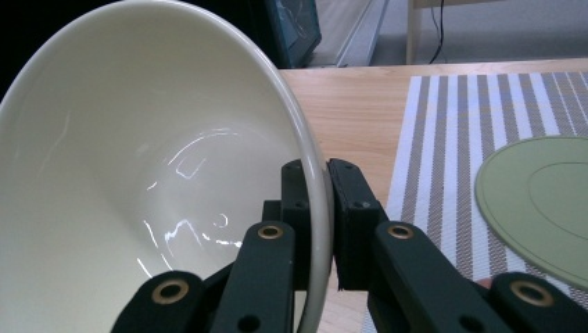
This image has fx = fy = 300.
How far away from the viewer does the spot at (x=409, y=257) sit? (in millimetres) I'd say 62 millimetres.
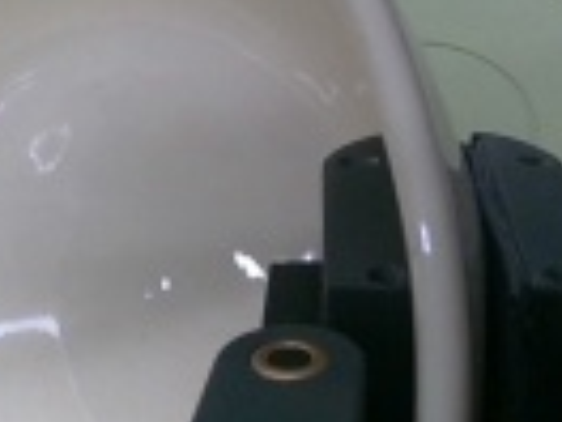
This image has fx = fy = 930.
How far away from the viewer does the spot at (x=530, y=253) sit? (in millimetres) I'd say 79 millimetres.
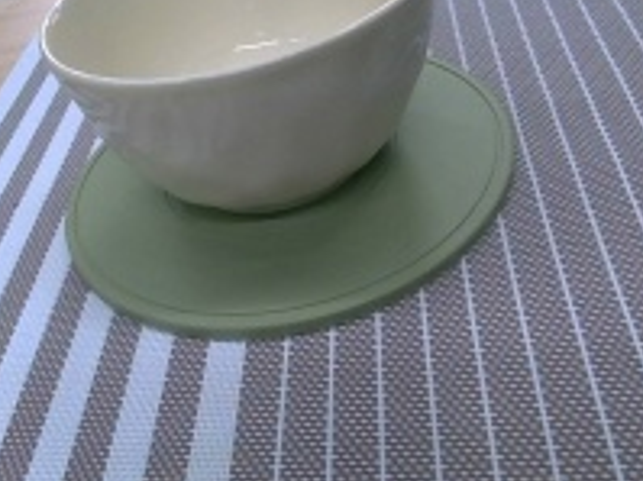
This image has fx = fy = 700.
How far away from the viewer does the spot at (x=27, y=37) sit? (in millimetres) I'd say 398 millimetres.
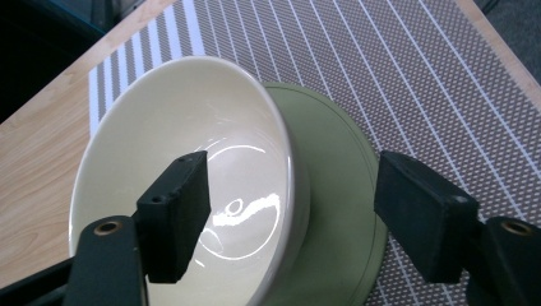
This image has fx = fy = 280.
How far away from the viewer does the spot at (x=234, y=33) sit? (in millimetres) I'd say 210 millimetres.
